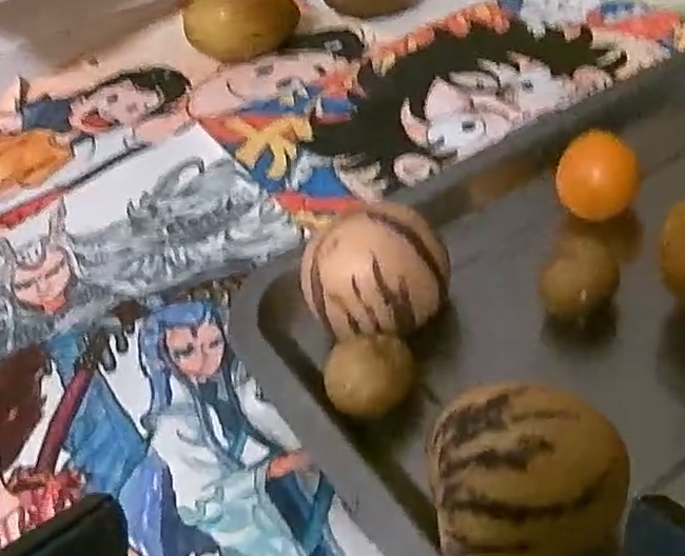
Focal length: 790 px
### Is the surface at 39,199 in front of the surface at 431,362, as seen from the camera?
no

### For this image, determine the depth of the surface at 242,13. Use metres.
That's 0.455m.

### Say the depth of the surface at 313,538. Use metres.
Around 0.224m.

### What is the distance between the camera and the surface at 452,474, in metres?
The camera is 0.179m from the surface at 452,474.

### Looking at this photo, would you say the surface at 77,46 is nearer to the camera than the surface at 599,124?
no

